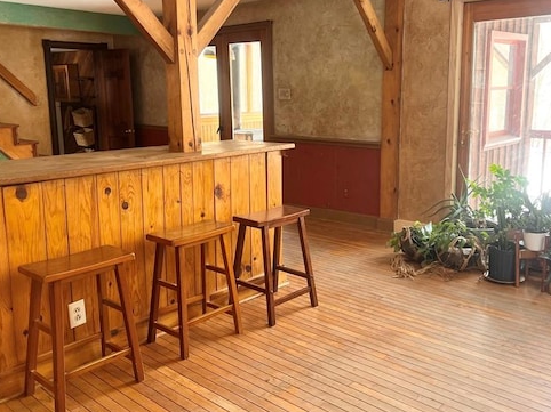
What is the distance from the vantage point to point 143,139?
8113mm

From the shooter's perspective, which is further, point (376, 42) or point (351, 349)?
point (376, 42)

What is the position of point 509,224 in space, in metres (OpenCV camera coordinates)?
(1.74, 0.14, 3.72)

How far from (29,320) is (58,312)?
28cm

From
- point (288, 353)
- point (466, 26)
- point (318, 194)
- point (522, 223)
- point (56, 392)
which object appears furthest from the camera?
point (318, 194)

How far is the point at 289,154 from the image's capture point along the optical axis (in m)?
6.05

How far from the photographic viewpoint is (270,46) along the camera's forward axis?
5.97 meters

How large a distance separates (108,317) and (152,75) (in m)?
5.62

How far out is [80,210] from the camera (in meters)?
2.66

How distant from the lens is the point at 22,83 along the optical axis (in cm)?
694

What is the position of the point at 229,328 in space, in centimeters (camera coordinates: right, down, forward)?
(-28, 74, 318)

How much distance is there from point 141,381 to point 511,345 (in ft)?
6.55

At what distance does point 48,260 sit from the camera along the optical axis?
8.22 ft

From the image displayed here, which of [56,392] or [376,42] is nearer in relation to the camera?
[56,392]

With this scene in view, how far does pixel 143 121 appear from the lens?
317 inches

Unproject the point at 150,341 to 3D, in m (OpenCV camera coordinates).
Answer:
(-0.71, 0.78, 3.02)

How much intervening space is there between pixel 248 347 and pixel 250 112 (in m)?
5.67

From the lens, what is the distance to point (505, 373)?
2.55 meters

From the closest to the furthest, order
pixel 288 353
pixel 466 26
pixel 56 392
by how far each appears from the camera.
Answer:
1. pixel 56 392
2. pixel 288 353
3. pixel 466 26

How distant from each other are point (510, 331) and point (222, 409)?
1751 millimetres

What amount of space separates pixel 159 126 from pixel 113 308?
17.7ft

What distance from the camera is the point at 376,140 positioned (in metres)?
5.17

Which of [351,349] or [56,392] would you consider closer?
[56,392]
